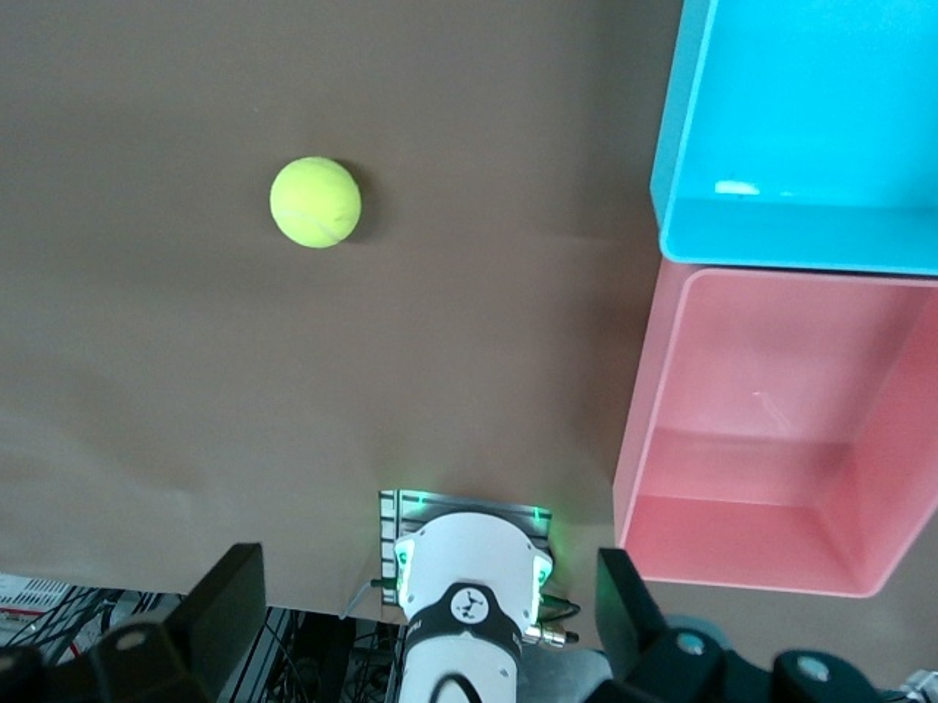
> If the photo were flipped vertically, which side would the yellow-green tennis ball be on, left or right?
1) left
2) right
1
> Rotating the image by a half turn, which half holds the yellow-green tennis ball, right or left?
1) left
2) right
2
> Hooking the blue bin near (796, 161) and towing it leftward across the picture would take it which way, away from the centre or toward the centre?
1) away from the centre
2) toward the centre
2
